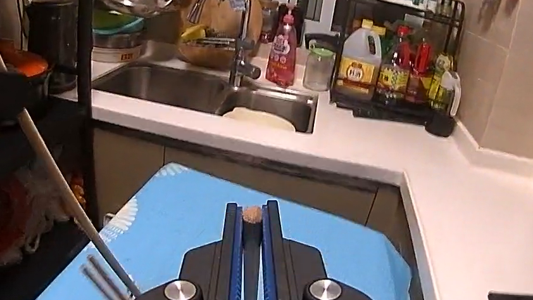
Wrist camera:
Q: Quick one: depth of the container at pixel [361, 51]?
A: approximately 118.4 cm
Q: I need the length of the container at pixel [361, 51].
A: approximately 25.3 cm
